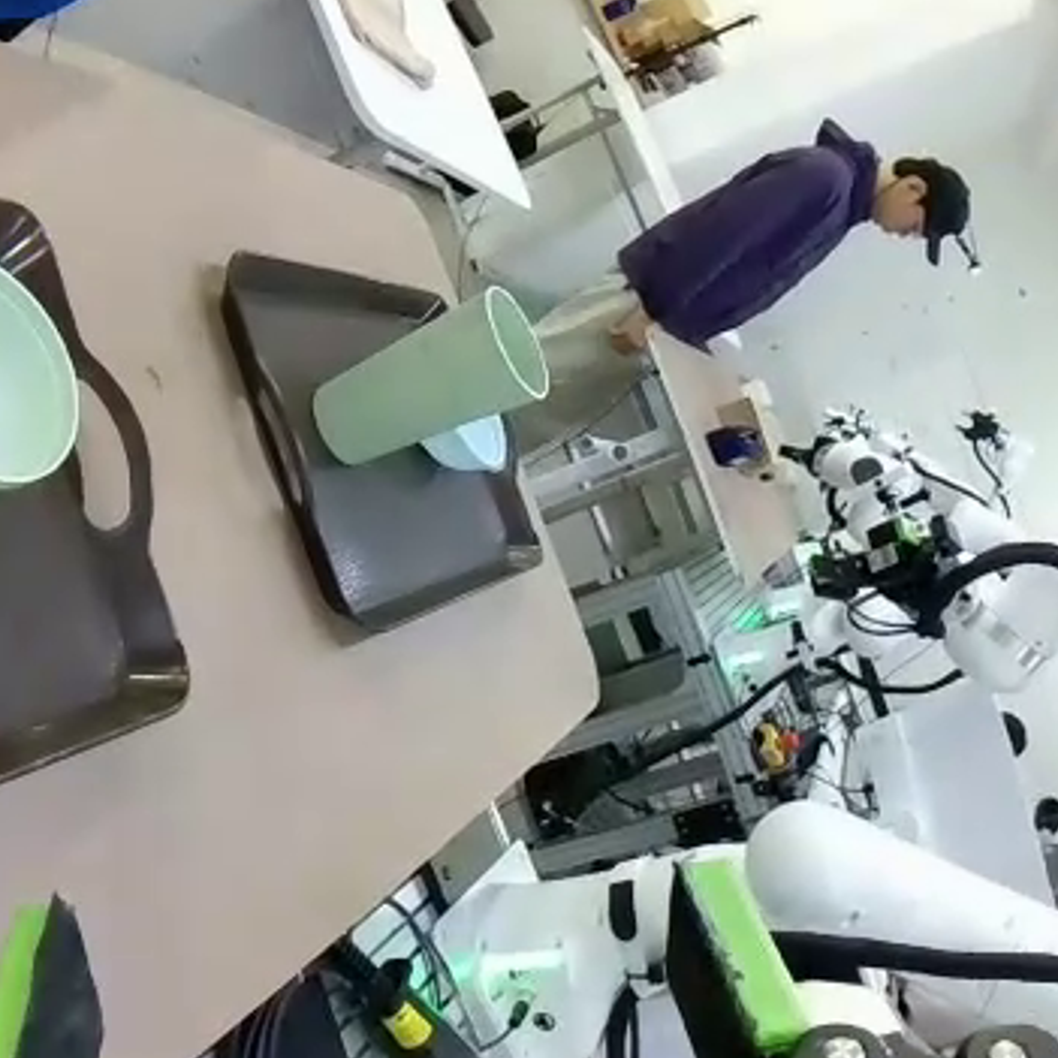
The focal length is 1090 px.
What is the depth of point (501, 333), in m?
0.802
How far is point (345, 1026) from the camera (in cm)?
80.6
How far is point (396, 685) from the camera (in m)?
0.785
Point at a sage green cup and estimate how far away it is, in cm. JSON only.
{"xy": [468, 366], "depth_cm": 73.6}
